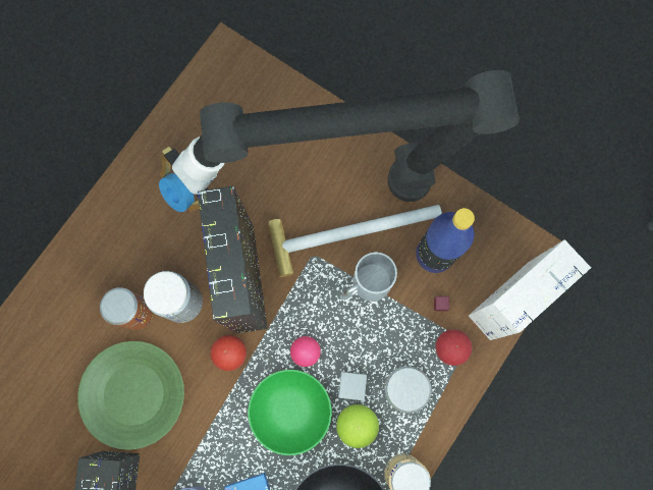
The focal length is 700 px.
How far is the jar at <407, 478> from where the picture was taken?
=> 3.8 ft
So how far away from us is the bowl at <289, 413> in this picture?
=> 4.3 ft
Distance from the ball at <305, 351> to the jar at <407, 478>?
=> 0.9 ft
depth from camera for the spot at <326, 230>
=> 4.4 ft
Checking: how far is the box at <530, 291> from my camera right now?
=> 3.7 ft
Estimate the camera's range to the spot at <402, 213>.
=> 4.4 ft
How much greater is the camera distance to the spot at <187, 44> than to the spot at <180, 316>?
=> 3.3 ft
